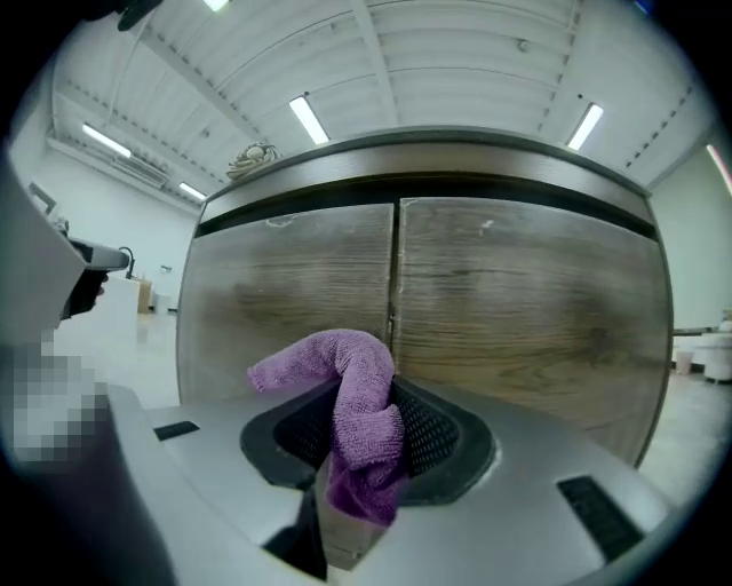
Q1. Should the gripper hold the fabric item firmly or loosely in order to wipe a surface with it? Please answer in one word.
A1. Firmly

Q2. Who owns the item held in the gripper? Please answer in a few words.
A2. The photo cannot show this.

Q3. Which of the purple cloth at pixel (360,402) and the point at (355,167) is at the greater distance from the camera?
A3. the point at (355,167)

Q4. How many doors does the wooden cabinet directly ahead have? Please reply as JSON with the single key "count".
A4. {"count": 2}

